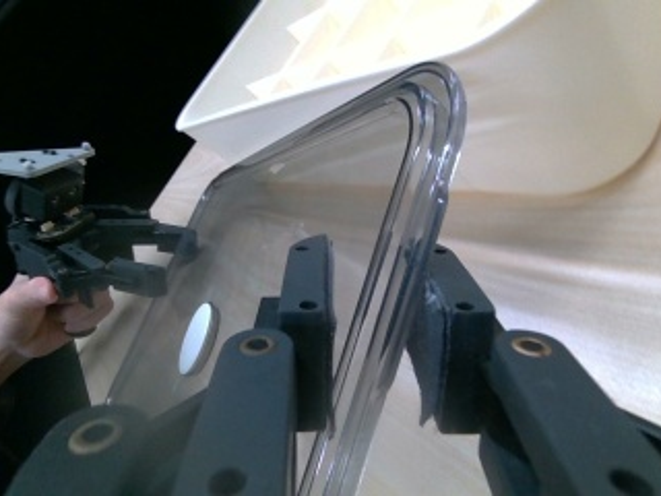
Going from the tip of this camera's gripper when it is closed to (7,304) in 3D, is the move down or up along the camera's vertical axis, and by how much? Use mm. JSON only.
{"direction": "down", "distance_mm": 38}

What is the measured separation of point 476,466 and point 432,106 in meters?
0.103

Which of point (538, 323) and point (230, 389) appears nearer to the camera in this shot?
point (230, 389)

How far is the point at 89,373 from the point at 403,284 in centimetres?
41.6

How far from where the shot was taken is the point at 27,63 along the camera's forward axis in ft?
3.549

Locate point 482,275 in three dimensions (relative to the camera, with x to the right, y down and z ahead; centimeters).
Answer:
(5.6, 1.0, 16.7)

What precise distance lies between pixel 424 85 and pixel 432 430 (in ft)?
0.352

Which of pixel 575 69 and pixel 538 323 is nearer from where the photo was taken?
pixel 575 69

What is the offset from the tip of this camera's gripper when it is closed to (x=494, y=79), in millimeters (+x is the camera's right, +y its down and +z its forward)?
(36, -52, 8)

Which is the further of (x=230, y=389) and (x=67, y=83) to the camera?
(x=67, y=83)

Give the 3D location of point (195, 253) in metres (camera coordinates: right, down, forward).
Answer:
(-0.098, 0.004, 0.325)

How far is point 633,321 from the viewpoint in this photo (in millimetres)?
126

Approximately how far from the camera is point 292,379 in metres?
0.065

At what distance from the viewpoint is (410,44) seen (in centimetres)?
21.8

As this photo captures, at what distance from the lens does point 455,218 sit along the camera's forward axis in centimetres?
19.2

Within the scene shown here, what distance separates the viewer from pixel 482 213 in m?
0.183

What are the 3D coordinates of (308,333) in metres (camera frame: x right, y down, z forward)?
(-0.004, 0.015, 0.077)

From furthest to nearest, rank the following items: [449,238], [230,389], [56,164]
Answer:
[56,164], [449,238], [230,389]

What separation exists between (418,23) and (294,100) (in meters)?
0.085

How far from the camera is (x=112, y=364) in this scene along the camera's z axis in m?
0.388

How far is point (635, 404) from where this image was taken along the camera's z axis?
0.115 meters

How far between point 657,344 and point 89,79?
134.6cm

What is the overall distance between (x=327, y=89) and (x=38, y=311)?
30.9cm

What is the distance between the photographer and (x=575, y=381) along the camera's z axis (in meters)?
0.064

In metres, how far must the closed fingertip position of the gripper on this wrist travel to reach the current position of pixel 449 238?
0.088

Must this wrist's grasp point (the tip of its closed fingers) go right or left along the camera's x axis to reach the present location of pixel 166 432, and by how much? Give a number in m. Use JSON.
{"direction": "left", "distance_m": 0.030}

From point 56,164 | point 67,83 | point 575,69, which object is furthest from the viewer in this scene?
point 67,83
